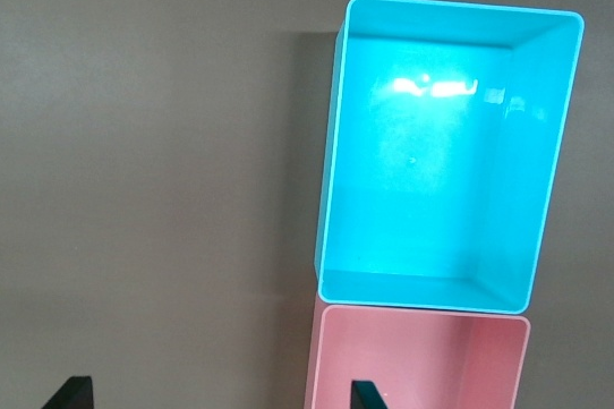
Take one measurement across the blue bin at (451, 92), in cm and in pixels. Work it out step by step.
Real size ~ 32.1 cm
Edge pixels: (433, 307), (462, 3)
Size in the image = sqrt((462 - 433)**2 + (307 - 3)**2) = 305 px
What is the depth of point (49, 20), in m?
0.523
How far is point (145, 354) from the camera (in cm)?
60.2
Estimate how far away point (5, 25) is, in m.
0.523
